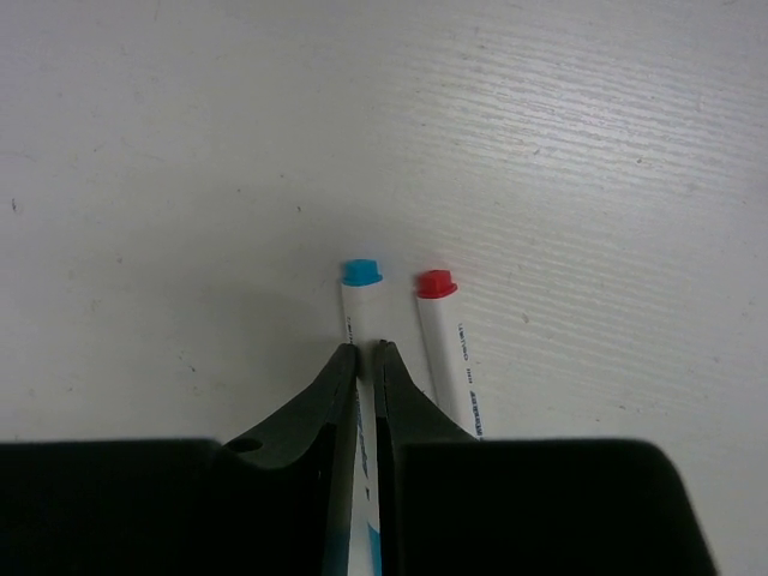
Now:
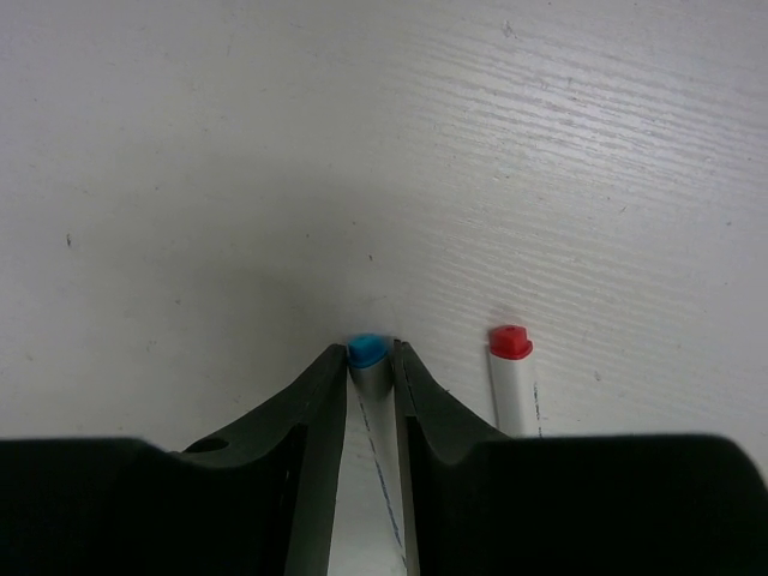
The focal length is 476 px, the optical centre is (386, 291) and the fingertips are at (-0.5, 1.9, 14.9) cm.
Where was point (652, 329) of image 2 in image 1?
[575, 268]
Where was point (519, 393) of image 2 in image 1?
[443, 331]
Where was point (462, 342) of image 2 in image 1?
[390, 288]
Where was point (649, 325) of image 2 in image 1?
[572, 265]
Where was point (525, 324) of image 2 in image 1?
[449, 268]
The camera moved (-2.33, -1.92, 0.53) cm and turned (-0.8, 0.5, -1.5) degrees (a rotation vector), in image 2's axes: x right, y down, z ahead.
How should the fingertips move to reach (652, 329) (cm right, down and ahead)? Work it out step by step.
Match in image 1: (575, 268)
Lens distortion: small
Without the rotation = (575, 268) rotated by (0.8, -0.5, 1.5) degrees = (571, 266)
Disparity in x = 571 - 652 = -81 px
Pixels from centre = 571 - 386 = 185 px
Depth = (focal length × move right - pixels from centre × move ahead) / disparity = (476 × (-2.33) - 185 × 0.53) / (-81) = (-1109.08 - 98.05) / (-81) = -1207.13 / (-81) = 14.9 cm
Right of the camera = (x - centre x) × depth / focal length = (652 - 386) × 14.9 / 476 = 8.3 cm
Down from the camera = (y - centre y) × depth / focal length = (329 - 291) × 14.9 / 476 = 1.2 cm
From the fingertips = (right, down, depth) - fingertips = (8.3, 1.2, 14.9) - (-0.5, 1.9, 14.9) = (8.8, -0.7, 0.0) cm
If I closed now, would that point be between the fingertips? no
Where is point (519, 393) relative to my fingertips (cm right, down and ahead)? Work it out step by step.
Match in image 1: (443, 331)
Lens distortion: small
Without the rotation = (443, 331) rotated by (0.8, -0.5, 1.5) degrees = (438, 326)
Disparity in x = 438 - 519 = -81 px
Pixels from centre = 438 - 386 = 52 px
Depth = (focal length × move right - pixels from centre × move ahead) / disparity = (476 × (-2.33) - 52 × 0.53) / (-81) = (-1109.08 - 27.56) / (-81) = -1136.64 / (-81) = 14.0 cm
Right of the camera = (x - centre x) × depth / focal length = (519 - 386) × 14.0 / 476 = 3.9 cm
Down from the camera = (y - centre y) × depth / focal length = (393 - 291) × 14.0 / 476 = 3.0 cm
From the fingertips = (right, down, depth) - fingertips = (3.9, 3.0, 14.0) - (-0.5, 1.9, 14.9) = (4.4, 1.1, -0.9) cm
If I closed now, would that point be between the fingertips? maybe
